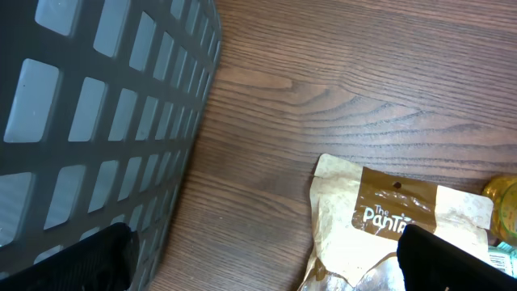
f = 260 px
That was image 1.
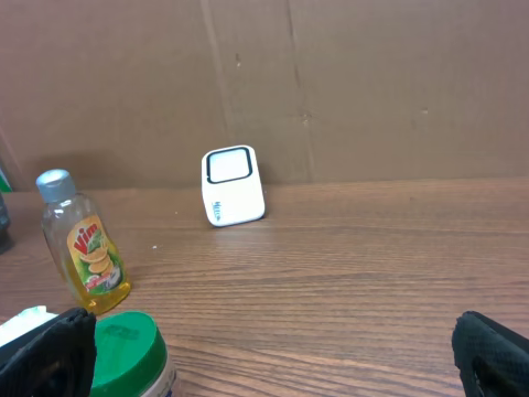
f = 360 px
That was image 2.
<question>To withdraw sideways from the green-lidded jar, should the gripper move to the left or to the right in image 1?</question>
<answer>left</answer>
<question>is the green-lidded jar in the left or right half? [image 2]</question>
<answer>left</answer>
